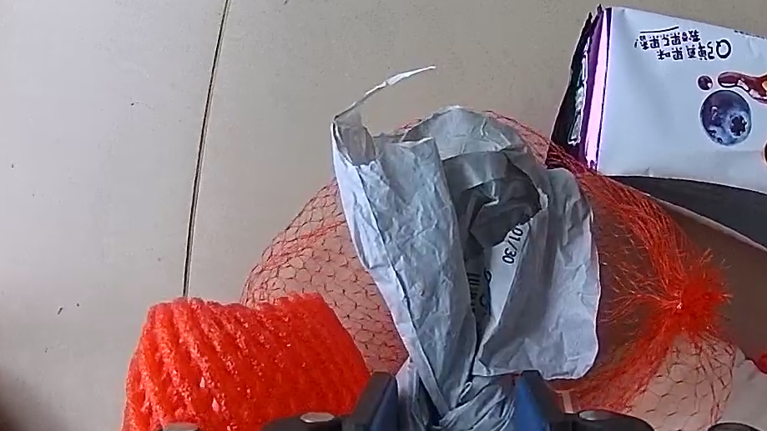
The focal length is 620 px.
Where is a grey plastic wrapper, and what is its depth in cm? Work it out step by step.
Position in the image: (472, 242)
Opposite edges: (387, 306), (598, 279)
Apparent span = √((598 − 387)² + (306 − 279)²) = 213 px
Actual span ≈ 4.9 cm
Distance = focal length × actual span ÷ apparent span = 620 × 4.9 ÷ 213 = 14.3 cm
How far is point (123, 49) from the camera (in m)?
0.253
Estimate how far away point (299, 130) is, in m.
0.241
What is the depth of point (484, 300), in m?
0.139
